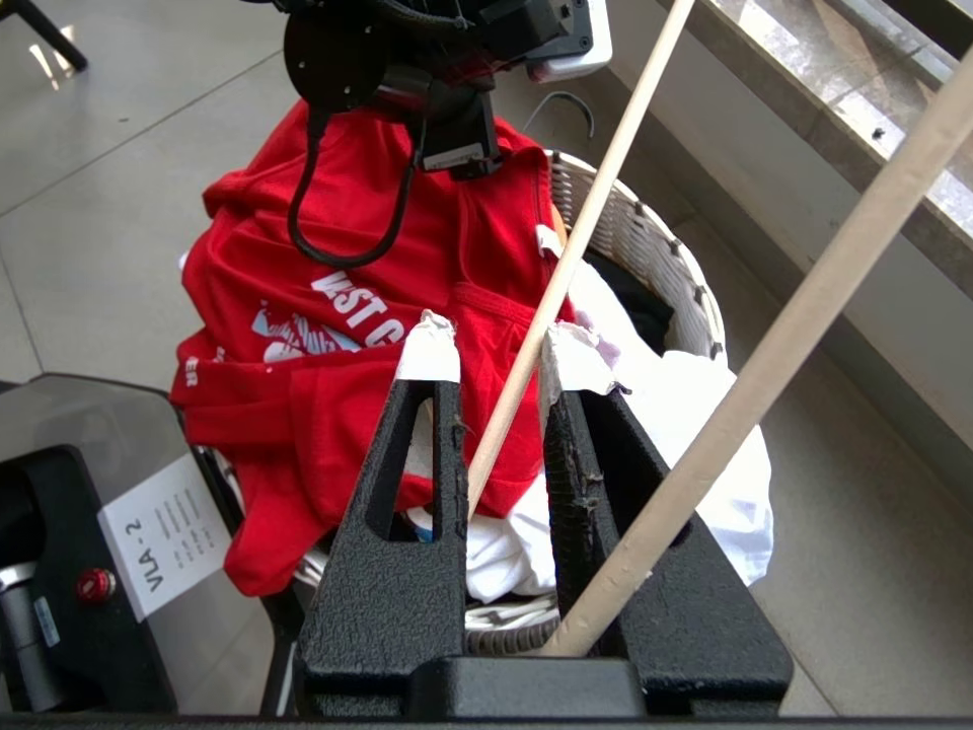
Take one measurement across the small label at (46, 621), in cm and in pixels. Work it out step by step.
Physical size ~ 4.2 cm
Edge pixels: (38, 597), (54, 644)
Size in the image = sqrt((54 - 38)**2 + (644 - 597)**2) = 50 px
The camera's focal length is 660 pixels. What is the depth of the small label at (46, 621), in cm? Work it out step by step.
Depth = focal length * physical size / size in the image = 660 * 4.2 / 50 = 55.4 cm
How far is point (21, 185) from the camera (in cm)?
105.2
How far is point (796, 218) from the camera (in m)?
0.68
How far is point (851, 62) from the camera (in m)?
0.56
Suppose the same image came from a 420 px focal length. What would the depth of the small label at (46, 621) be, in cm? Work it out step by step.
Depth = focal length * physical size / size in the image = 420 * 4.2 / 50 = 35.3 cm
